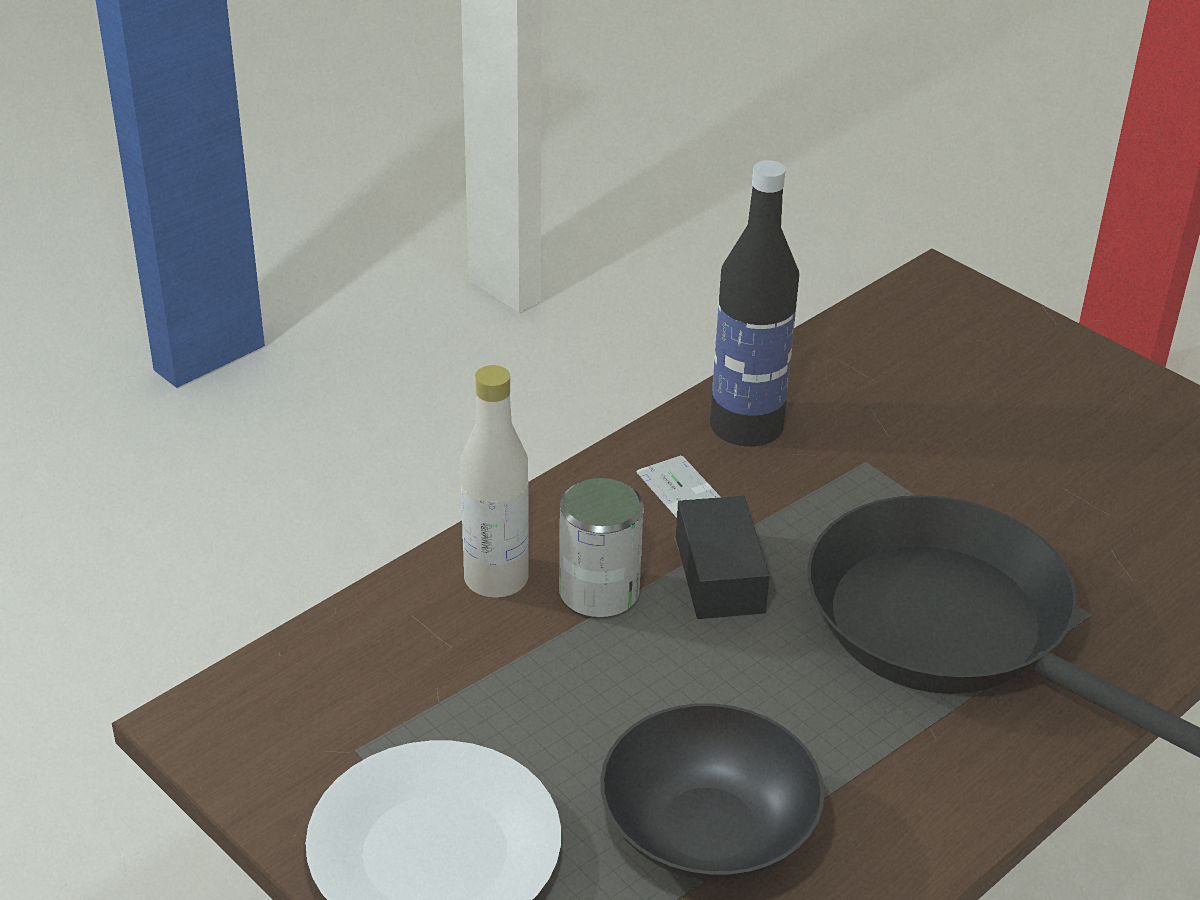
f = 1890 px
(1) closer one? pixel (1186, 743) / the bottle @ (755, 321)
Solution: Pixel (1186, 743)
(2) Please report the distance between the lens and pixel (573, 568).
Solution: 1.68 m
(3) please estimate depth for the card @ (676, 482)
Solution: 1.87 m
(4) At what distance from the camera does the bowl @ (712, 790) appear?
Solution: 1.55 m
